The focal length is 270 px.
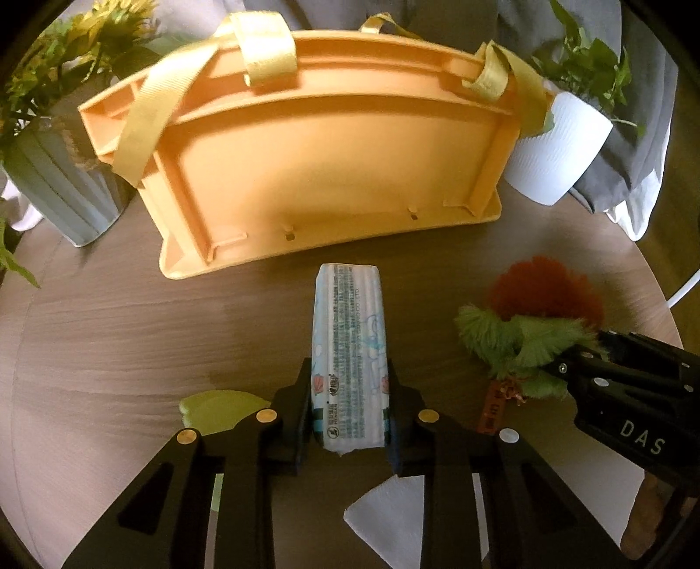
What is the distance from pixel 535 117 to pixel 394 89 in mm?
101

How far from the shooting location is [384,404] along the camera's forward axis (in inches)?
3.31

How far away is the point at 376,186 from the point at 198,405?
0.162 metres

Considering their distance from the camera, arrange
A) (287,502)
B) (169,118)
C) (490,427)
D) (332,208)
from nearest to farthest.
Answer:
(169,118) → (287,502) → (490,427) → (332,208)

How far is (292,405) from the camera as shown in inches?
3.23

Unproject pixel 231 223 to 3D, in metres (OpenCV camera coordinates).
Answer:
(-0.073, -0.047, 0.155)

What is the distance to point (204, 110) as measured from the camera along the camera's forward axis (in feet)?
0.267

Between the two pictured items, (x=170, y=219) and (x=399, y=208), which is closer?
(x=170, y=219)

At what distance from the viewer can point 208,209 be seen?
0.139 meters

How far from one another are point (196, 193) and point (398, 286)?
13.9cm

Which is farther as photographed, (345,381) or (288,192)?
(288,192)

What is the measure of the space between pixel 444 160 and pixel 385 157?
4.5 cm

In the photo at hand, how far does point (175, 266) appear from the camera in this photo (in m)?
0.154

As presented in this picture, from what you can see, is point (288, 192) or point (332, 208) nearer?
point (288, 192)

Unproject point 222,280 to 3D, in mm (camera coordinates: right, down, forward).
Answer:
(-86, -11, 171)

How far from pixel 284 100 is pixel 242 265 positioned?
115 mm

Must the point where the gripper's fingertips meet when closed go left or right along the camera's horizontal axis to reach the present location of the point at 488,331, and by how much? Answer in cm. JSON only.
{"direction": "right", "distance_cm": 7.6}

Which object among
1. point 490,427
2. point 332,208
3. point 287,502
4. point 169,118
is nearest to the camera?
point 169,118

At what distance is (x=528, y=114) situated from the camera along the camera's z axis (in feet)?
0.359

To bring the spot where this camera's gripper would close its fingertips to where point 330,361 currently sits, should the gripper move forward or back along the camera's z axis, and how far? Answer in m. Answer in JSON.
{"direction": "back", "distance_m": 0.041}

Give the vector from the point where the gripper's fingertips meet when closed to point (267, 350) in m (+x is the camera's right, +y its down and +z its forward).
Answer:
(-0.045, -0.004, 0.018)

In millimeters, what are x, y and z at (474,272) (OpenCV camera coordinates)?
(97, -19, 189)

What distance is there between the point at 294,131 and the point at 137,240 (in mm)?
187

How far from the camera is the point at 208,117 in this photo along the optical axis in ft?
0.292

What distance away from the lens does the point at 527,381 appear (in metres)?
0.118

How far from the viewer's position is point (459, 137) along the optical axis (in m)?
0.139

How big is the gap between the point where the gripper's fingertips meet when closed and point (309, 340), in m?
0.033
